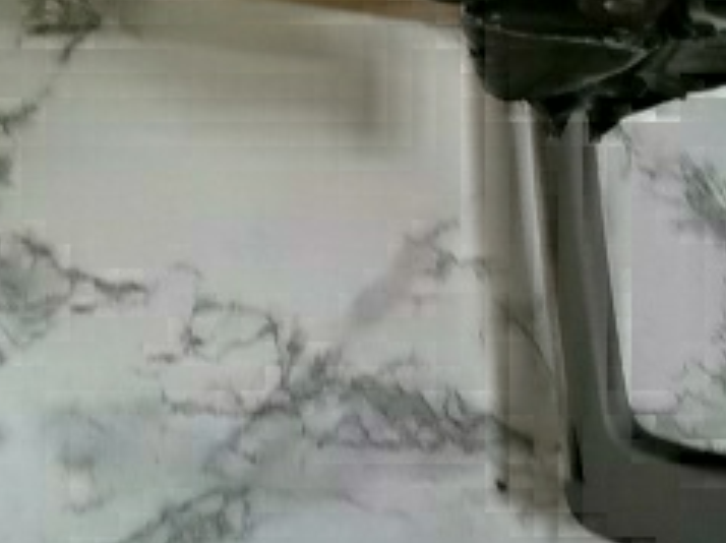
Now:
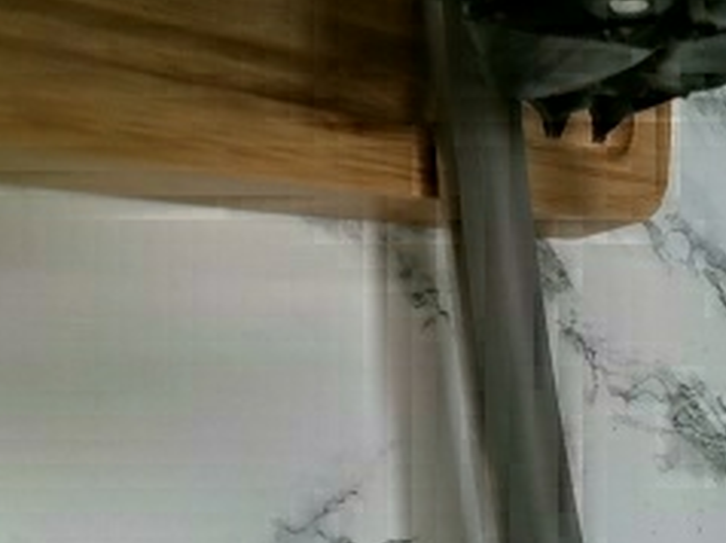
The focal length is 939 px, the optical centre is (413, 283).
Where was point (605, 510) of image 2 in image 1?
[629, 256]
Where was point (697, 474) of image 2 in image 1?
[701, 237]
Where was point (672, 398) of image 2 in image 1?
[688, 178]
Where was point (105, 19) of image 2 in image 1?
out of view
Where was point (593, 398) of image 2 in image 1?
[626, 174]
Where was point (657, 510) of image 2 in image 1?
[668, 261]
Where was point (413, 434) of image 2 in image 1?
[495, 188]
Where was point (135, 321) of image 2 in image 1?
[317, 94]
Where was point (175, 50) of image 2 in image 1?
out of view
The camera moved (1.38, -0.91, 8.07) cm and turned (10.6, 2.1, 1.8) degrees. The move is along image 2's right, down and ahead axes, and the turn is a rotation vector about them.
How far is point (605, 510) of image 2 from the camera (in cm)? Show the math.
Match in image 1: (629, 256)
Lens distortion: small
Without the rotation = (629, 256) rotated by (-10.6, -2.1, -1.8) degrees = (597, 424)
Parallax in y = 424 - 510 = -86 px
Pixels from centre = 424 - 283 = 141 px
Depth = (focal length * move down - pixels from centre * move ahead) / parallax = (939 * (-0.91) - 141 * 8.07) / (-86) = (-854.49 - 1137.87) / (-86) = -1992.36 / (-86) = 23.2 cm
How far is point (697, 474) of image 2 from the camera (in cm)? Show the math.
Match in image 1: (701, 237)
Lens distortion: small
Without the rotation = (701, 237) rotated by (-10.6, -2.1, -1.8) degrees = (667, 403)
Parallax in y = 403 - 474 = -71 px
Pixels from centre = 403 - 283 = 120 px
Depth = (focal length * move down - pixels from centre * move ahead) / parallax = (939 * (-0.91) - 120 * 8.07) / (-71) = (-854.49 - 968.4) / (-71) = -1822.89 / (-71) = 25.7 cm
